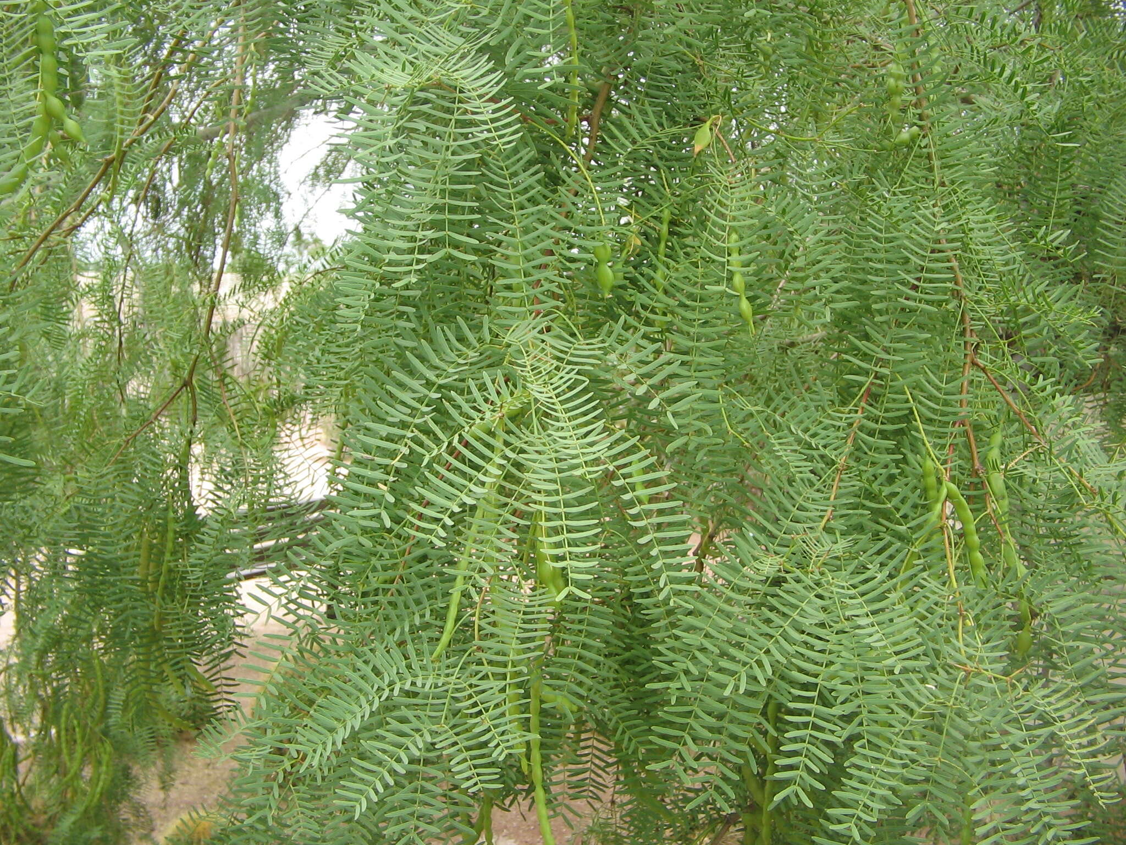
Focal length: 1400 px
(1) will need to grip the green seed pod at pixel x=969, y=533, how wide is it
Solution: about 0.9 cm
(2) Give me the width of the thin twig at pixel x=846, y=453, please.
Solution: about 0.3 cm
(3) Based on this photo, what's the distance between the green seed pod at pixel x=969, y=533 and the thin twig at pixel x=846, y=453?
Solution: about 8.7 cm
